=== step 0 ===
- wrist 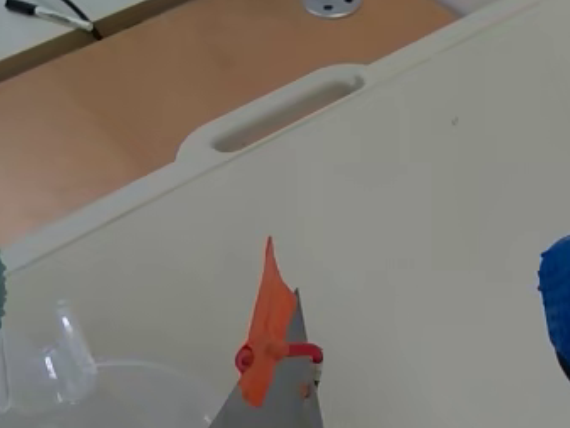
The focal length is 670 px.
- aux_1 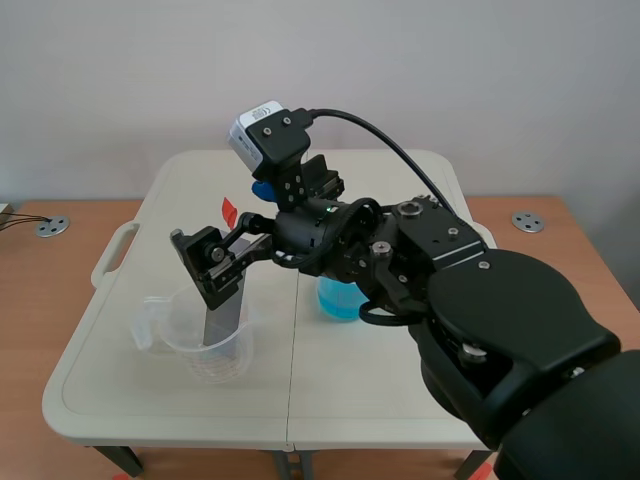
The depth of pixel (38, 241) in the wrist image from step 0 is 34 cm.
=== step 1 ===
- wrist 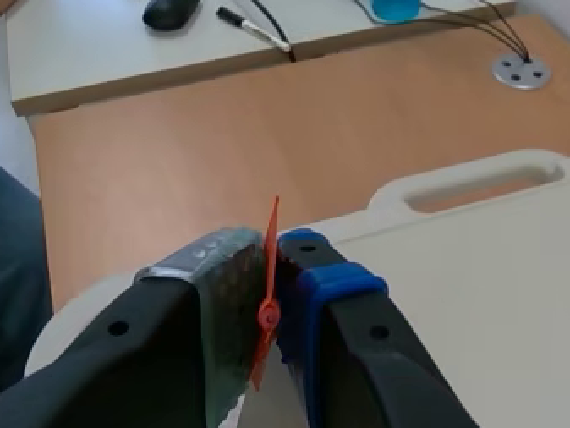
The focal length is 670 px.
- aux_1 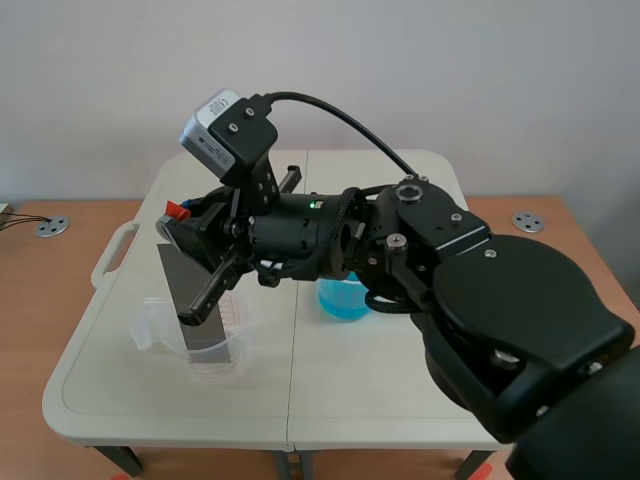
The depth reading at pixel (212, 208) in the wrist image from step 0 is 35 cm.
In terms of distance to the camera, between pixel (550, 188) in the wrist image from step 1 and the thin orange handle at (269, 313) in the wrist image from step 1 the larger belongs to pixel (550, 188) in the wrist image from step 1.
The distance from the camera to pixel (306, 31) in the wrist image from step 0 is 80 cm.
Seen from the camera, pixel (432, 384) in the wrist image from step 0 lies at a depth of 28 cm.
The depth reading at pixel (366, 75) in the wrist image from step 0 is 40 cm.
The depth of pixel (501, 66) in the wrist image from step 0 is 40 cm.
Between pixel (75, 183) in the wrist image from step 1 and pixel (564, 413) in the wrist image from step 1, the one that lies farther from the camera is pixel (75, 183) in the wrist image from step 1.
